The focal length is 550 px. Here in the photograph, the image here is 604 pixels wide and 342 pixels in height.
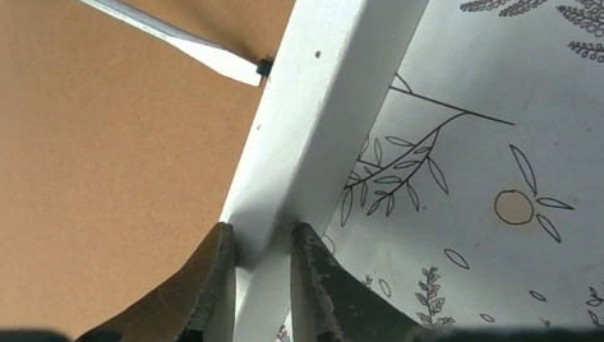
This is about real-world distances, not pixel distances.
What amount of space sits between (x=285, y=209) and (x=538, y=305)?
0.062 meters

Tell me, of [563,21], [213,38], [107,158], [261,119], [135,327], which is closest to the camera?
[135,327]

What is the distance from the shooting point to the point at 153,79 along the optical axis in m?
0.183

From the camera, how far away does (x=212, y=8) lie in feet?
0.534

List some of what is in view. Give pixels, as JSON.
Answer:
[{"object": "clip", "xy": [264, 65]}]

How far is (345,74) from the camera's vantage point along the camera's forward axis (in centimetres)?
12.8

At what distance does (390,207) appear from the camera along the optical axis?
0.146 metres

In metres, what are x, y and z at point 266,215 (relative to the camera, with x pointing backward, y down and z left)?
(-0.141, 0.011, 0.009)

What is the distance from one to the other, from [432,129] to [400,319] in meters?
0.064

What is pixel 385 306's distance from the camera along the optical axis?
0.089 meters

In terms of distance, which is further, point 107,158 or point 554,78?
point 107,158

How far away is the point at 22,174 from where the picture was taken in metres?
0.251

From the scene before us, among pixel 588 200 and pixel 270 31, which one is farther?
pixel 270 31

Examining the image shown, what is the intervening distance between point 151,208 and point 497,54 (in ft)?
0.401

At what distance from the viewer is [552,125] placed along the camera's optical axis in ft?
0.392

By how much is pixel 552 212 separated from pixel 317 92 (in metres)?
0.057

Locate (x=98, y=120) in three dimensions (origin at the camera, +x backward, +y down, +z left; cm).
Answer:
(-20.6, -1.9, 7.8)

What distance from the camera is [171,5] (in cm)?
17.5
